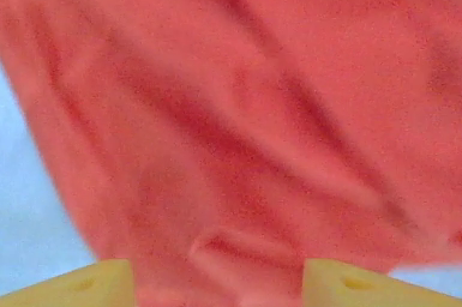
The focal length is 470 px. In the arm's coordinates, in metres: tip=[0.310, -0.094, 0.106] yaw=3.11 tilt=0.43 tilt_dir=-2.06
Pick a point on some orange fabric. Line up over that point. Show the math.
Orange fabric: pixel (288, 38)
Where the gripper would land: (170, 183)
Offset right in the image ≈ 0.045 m
Offset up in the image ≈ 0.053 m
Image right, in the arm's axes = (cos(yaw), sin(yaw)) = (cos(3.11), sin(3.11)) = (-1.000, 0.032)
Image up, in the arm's axes = (-sin(yaw), cos(yaw)) = (-0.032, -1.000)
Move = offset right × image right + offset up × image up = 0.045 × (-1.000, 0.032) + 0.053 × (-0.032, -1.000) = (-0.047, -0.052) m
Goal = tip + move = (0.310, -0.094) + (-0.047, -0.052) = (0.263, -0.146) m
Distance to move = √((-0.047)² + (-0.052)²) = 0.070 m
Lined up before moving (within 0.02 m)? 0.070 ≥ 0.02, so no
